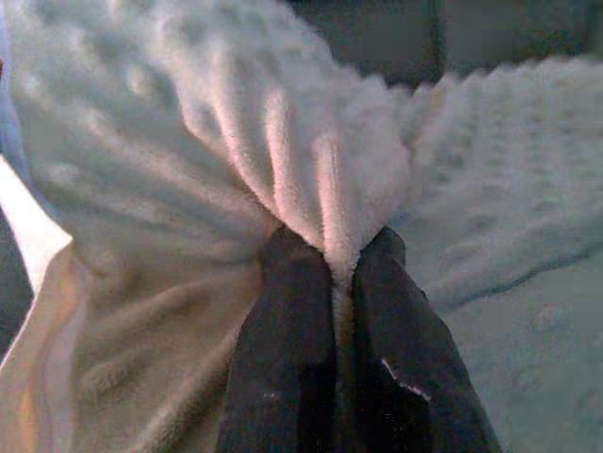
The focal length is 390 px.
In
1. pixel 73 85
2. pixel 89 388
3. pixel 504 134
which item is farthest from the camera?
pixel 504 134

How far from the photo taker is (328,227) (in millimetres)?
80

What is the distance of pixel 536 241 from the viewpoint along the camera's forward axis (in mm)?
107

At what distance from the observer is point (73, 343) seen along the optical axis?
79mm

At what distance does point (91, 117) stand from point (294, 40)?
2.70 inches

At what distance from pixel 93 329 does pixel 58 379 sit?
1.1 centimetres

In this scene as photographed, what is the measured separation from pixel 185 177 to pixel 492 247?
0.08 metres

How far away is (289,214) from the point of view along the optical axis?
8.5 centimetres

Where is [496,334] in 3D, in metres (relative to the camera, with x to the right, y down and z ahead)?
(0.046, 0.026, 0.094)

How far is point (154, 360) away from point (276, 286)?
3.4 cm

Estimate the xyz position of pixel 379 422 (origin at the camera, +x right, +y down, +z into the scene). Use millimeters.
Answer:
(12, 31, 62)

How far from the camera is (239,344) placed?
65 millimetres

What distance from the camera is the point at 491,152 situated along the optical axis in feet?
0.46

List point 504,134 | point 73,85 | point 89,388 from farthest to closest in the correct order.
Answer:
point 504,134 → point 73,85 → point 89,388

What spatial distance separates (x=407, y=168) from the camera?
4.36 inches

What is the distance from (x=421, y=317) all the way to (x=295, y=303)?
0.02 m

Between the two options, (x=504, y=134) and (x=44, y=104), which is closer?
(x=44, y=104)

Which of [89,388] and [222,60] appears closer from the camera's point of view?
[89,388]

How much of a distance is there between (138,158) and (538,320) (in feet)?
0.35

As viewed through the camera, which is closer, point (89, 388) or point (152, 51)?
point (89, 388)

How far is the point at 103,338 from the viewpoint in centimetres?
8.1

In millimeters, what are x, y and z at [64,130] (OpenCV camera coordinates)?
(-60, -24, 94)

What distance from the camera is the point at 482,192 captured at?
123 millimetres
